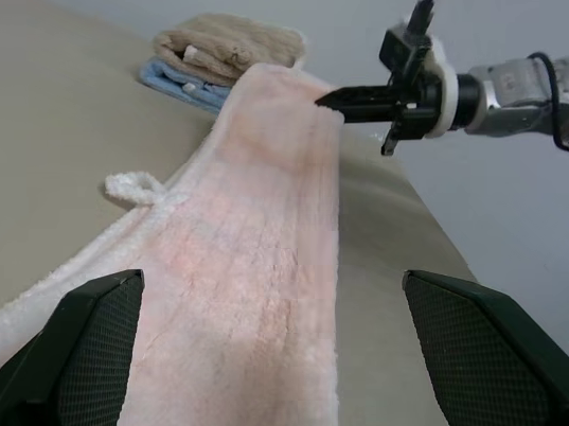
How much length does the towel located at (214,47) have?
A) 624 millimetres
B) 244 millimetres
C) 390 millimetres
D) 152 millimetres
D
Give me the range from the camera to the towel located at (214,47).
A) 204 millimetres
B) 101 millimetres
C) 412 millimetres
D) 831 millimetres
C
